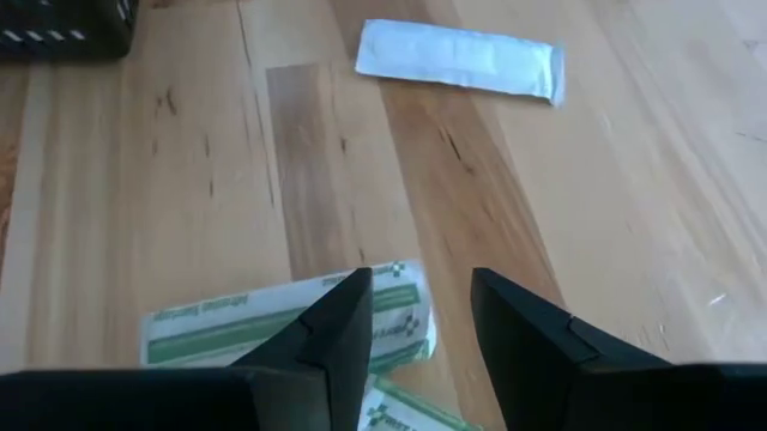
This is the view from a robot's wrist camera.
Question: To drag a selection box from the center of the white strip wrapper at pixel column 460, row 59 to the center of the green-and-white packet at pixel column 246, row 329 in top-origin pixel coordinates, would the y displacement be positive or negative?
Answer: positive

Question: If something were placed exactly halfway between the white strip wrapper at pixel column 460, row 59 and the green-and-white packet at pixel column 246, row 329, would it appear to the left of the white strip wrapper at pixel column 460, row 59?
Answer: yes

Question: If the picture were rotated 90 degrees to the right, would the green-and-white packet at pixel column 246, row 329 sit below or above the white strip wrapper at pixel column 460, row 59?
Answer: above

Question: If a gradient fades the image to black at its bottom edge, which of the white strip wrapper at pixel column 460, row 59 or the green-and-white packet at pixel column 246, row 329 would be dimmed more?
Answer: the green-and-white packet

